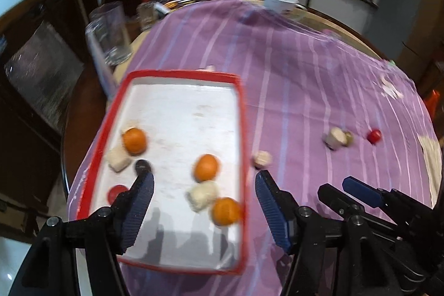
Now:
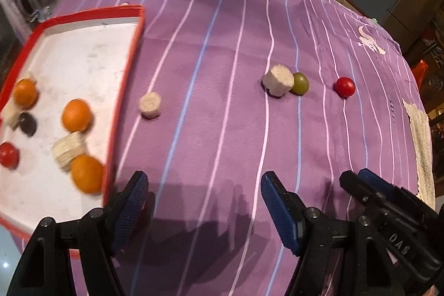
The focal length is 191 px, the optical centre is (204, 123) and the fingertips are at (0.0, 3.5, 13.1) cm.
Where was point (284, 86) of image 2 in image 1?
[340, 142]
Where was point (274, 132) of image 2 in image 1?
[335, 174]
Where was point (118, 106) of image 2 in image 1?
[241, 161]
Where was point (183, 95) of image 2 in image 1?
[278, 152]
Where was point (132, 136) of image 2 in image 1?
[253, 183]
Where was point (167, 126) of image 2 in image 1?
[272, 175]
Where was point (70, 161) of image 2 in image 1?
[210, 204]
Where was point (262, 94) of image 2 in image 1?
[324, 148]
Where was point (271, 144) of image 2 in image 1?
[334, 182]
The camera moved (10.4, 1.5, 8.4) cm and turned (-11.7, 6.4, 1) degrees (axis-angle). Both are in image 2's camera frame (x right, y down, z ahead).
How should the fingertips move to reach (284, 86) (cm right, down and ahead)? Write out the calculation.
Same point in image 1: (340, 142)
Lens distortion: too large to triangulate
Depth by eye: about 19.1 cm
Right of the camera: about 8.6 cm
Down from the camera: about -3.9 cm
From the fingertips = (right, down, depth) - fingertips = (8.6, -3.9, 19.1) - (0.0, 3.5, 13.1) = (8.6, -7.4, 6.0) cm
Between the fingers? no
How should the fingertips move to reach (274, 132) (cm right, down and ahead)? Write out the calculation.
Same point in image 1: (335, 174)
Lens distortion: too large to triangulate
Depth by eye: about 19.4 cm
Right of the camera: about 7.5 cm
Down from the camera: about 1.0 cm
From the fingertips = (right, down, depth) - fingertips = (7.5, 1.0, 19.4) - (0.0, 3.5, 13.1) = (7.5, -2.5, 6.3) cm
Between the fingers? no
